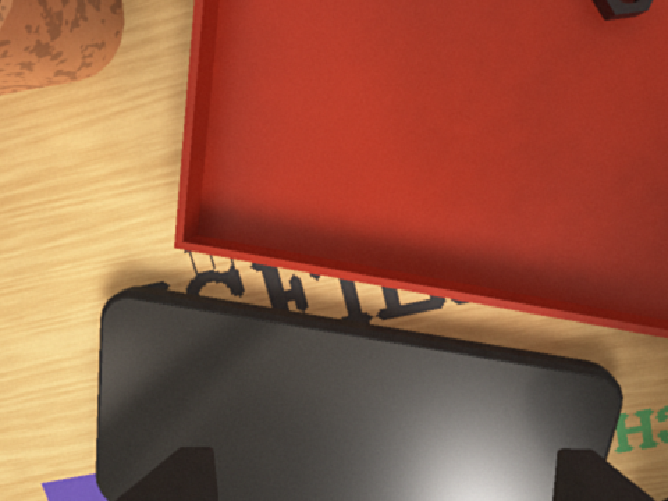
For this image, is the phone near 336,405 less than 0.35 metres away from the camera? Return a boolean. True
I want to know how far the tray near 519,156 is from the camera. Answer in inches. 5.0 inches.
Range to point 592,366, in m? 0.135 metres.
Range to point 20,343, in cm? 16.5 centimetres.
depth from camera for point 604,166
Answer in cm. 12.6 centimetres.
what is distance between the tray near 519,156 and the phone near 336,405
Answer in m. 0.087 metres.
